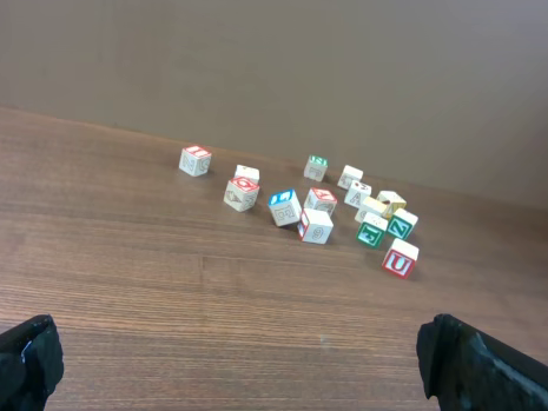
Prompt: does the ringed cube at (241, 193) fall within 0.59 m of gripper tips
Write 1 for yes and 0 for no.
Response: 1

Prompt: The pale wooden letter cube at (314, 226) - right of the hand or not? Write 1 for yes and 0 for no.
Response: 1

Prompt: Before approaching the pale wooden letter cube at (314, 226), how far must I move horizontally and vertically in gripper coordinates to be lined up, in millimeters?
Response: 79 mm to the right; 151 mm down

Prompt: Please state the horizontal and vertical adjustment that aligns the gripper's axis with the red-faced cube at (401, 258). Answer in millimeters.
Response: 180 mm to the right; 183 mm down

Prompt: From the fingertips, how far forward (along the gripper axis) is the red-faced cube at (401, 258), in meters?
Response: about 0.297 m

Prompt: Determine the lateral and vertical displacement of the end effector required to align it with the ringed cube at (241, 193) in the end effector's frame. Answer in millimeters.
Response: 6 mm to the left; 128 mm down

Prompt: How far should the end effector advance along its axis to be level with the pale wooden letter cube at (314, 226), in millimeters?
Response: about 316 mm

